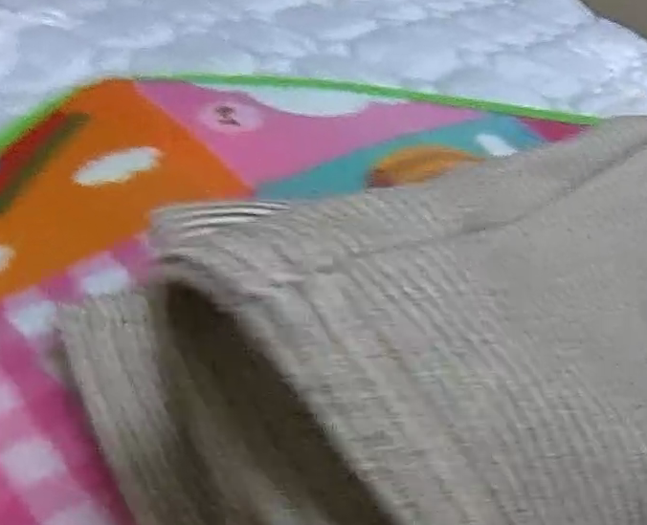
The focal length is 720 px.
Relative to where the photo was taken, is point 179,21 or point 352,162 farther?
point 179,21

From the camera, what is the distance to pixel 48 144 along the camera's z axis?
0.311m

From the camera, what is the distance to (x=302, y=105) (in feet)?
1.227

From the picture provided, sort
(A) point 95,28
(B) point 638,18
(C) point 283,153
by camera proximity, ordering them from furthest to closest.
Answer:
(B) point 638,18
(A) point 95,28
(C) point 283,153

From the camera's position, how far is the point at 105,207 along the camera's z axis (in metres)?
0.284

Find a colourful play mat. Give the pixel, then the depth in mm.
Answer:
[8, 246], 259 mm

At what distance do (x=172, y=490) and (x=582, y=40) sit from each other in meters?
0.588

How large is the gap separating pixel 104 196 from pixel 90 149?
0.035 meters

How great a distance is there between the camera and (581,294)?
0.501 feet

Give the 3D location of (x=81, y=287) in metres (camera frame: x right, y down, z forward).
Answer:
(-0.088, 0.006, 0.250)

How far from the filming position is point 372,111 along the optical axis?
386 millimetres

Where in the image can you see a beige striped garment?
(446, 371)

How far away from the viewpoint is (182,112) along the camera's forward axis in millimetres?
346

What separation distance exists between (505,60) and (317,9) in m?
0.146

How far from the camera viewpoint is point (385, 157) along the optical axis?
0.347 m

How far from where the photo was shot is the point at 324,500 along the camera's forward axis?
11.8 centimetres

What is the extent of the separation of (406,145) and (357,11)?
0.213 meters

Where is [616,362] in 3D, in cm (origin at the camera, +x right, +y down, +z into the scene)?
(6.2, 2.1, 14.4)
